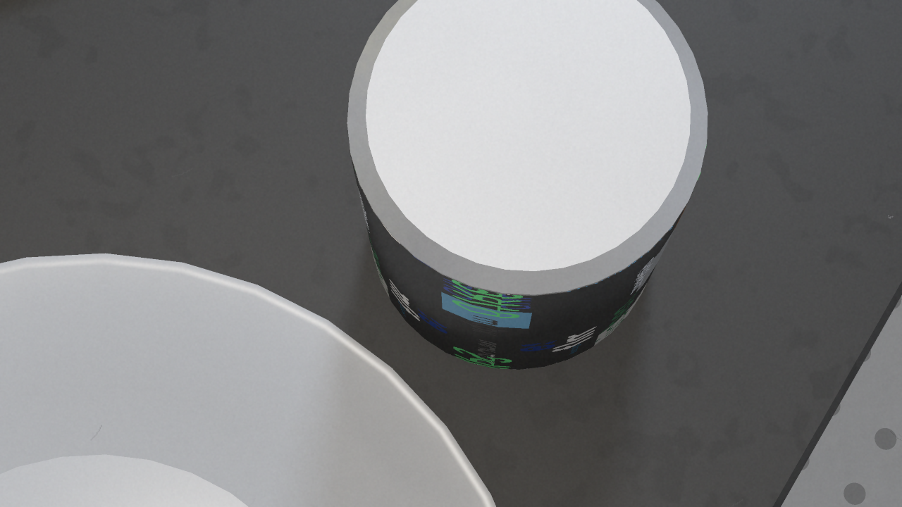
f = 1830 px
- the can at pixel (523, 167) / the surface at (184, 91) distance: 0.15 meters
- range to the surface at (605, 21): 0.38 meters
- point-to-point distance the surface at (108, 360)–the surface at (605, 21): 0.16 meters
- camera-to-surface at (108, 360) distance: 0.46 meters
